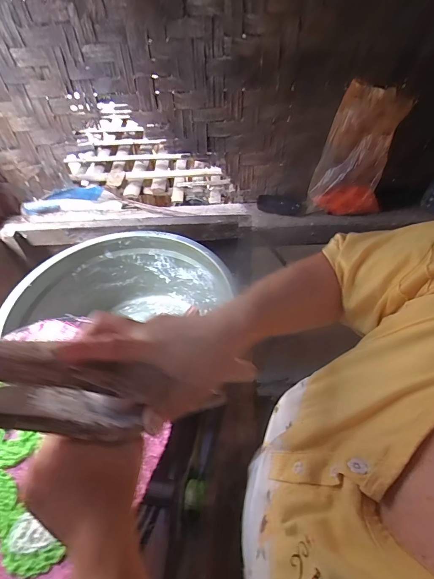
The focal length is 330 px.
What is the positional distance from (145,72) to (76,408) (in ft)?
2.212

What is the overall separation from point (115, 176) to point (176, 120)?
0.264 metres

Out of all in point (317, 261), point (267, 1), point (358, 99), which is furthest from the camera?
point (358, 99)

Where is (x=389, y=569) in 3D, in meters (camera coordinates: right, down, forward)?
(0.099, 0.161, 0.191)

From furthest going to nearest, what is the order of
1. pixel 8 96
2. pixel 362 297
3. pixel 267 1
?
pixel 8 96
pixel 267 1
pixel 362 297

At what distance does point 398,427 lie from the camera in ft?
0.775

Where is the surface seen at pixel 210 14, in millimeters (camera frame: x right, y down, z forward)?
(-12, -478, 580)

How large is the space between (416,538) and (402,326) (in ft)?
0.465

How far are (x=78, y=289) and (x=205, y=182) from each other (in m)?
0.454

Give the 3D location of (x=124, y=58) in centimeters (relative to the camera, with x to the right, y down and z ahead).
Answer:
(-18.0, -44.9, 64.9)

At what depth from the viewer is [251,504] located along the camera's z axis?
0.365 meters

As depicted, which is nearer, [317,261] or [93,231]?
[317,261]

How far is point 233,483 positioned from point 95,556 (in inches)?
14.42

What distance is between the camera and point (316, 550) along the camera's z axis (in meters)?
0.243

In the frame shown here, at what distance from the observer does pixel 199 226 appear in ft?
2.333

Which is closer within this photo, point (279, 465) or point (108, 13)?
point (279, 465)

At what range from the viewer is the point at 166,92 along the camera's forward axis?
70.0 centimetres

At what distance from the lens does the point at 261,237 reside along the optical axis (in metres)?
0.828

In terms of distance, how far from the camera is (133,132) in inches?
43.73

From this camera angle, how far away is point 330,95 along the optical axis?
0.669 m

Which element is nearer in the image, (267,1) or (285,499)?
(285,499)

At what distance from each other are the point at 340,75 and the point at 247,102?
18.2 cm

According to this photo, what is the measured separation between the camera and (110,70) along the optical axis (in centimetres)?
66.7
